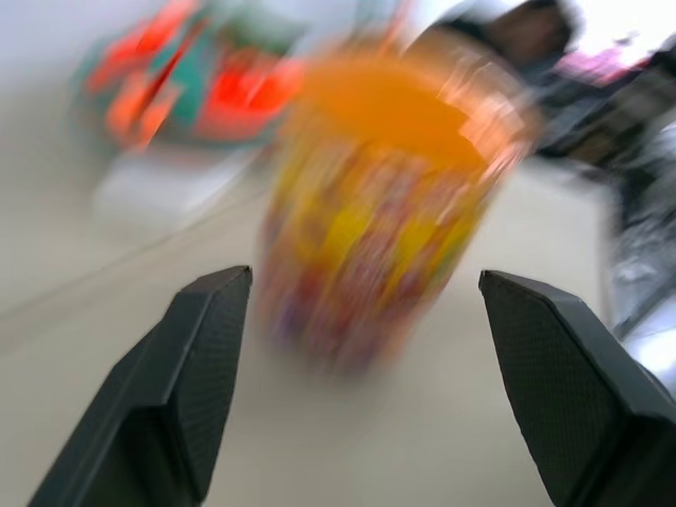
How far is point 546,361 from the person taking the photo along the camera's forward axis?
73 millimetres

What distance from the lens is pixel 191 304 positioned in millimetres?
72

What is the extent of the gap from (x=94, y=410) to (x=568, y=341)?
0.238ft

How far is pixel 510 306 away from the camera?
8.8 centimetres

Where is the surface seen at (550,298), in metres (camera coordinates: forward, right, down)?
(0.076, 0.039, 0.008)

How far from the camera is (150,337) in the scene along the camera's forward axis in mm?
66

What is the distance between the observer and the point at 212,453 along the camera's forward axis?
0.239 feet

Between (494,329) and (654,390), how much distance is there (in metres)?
0.040

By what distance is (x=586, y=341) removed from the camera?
6.6 centimetres

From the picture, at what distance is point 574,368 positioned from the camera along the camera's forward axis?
6.5 cm

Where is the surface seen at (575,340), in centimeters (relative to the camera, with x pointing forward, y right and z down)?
(6.6, 3.8, 1.4)

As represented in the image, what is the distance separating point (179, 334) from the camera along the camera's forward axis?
65 millimetres

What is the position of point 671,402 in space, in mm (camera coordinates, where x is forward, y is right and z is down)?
(57, 46, 21)

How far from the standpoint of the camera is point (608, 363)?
6.2cm
